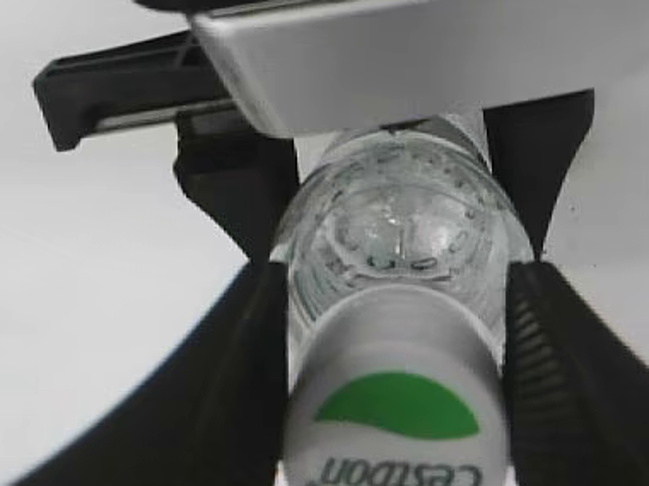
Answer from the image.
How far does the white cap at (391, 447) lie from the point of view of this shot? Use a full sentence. Measured from the camera, the white cap at (391, 447) is 11.2 cm away.
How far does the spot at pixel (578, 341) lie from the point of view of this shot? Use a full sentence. Measured from the camera, the spot at pixel (578, 341) is 9.3 cm away.
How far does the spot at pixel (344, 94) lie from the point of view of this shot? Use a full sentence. Measured from the camera, the spot at pixel (344, 94) is 11.9 cm away.
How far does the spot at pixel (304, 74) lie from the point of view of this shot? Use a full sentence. Measured from the camera, the spot at pixel (304, 74) is 11.6 cm away.
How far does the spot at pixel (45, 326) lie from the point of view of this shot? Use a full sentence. Measured from the camera, the spot at pixel (45, 326) is 30.8 cm away.
